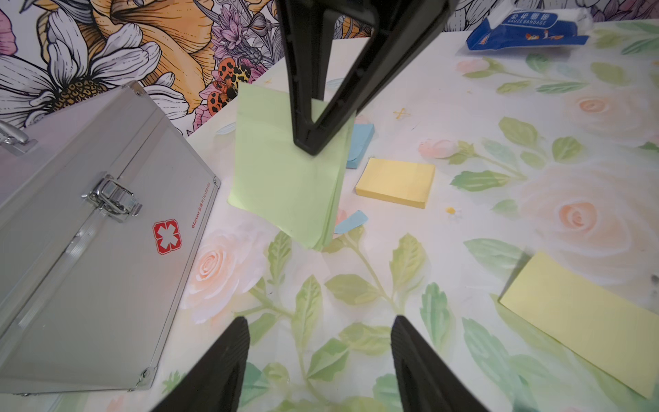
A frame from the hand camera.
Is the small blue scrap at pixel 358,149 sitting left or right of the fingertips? right
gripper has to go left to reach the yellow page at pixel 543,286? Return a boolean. false
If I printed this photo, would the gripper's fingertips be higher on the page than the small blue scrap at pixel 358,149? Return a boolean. false
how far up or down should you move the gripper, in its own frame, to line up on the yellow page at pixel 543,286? 4.6 centimeters down
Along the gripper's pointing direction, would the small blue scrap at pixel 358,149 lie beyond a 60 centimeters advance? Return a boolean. false
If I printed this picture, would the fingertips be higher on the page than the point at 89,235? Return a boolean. false
